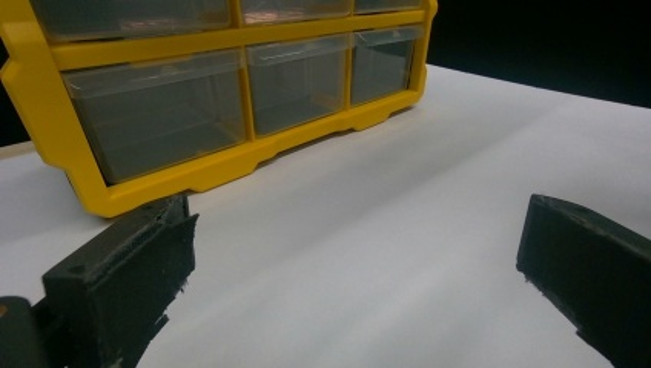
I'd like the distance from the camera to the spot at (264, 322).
180 mm
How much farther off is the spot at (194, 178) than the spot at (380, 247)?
40 mm
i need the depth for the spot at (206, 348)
167 mm
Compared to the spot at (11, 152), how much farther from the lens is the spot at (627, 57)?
147 mm
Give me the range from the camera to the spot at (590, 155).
345 mm
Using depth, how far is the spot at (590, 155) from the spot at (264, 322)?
366 mm
